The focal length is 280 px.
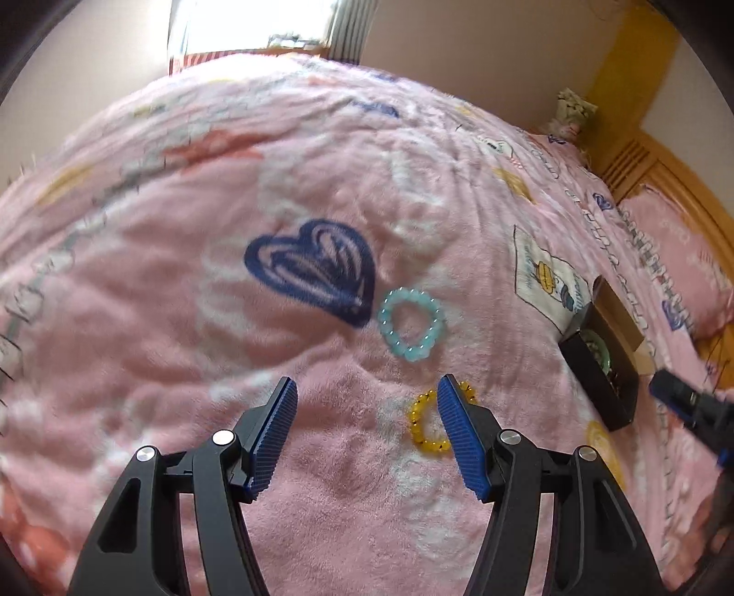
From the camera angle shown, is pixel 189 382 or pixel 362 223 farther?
pixel 362 223

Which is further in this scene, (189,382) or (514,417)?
(514,417)

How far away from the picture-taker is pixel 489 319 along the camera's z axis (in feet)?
0.876

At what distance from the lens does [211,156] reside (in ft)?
0.984

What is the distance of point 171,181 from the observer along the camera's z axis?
10.22 inches

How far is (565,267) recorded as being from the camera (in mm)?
388

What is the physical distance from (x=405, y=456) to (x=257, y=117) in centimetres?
55.7

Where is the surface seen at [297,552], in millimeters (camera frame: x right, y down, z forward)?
(-42, 148, 126)

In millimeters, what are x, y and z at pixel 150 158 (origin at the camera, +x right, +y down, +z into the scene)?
(-317, -232, 275)

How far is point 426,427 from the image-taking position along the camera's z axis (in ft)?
0.672

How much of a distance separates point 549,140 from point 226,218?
155.9 centimetres

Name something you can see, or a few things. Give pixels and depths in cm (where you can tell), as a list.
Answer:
- yellow bead bracelet [424,424]
- pink patterned blanket [229,229]: 24.2 cm
- wooden headboard [665,183]
- light blue bead bracelet [411,323]

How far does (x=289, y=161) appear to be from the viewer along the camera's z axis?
324mm

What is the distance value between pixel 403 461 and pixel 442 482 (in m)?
0.036

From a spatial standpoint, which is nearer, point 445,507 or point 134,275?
point 445,507

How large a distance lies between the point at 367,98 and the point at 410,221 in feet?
1.846

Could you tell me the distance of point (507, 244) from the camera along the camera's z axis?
35.4 cm

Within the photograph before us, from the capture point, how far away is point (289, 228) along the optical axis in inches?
10.34
